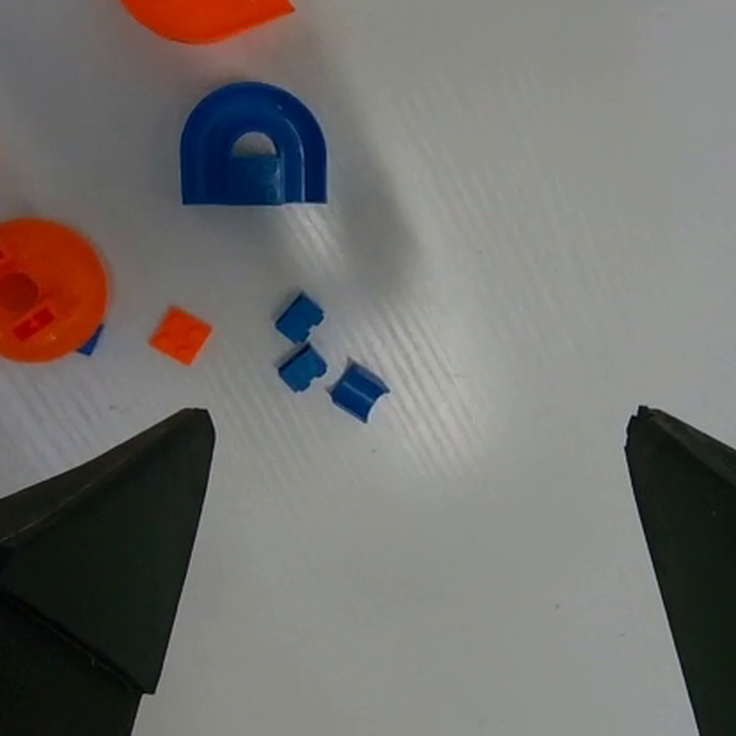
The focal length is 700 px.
Which is safer from a crop that removes the top part of the photo, the blue rounded lego at (289, 176) or the orange brick at (180, 337)?
=> the orange brick
If the robot's leftward approach in the camera view was meant to end in line with the blue rounded lego at (289, 176), which error did it make, stopped short or overshot?
=> stopped short
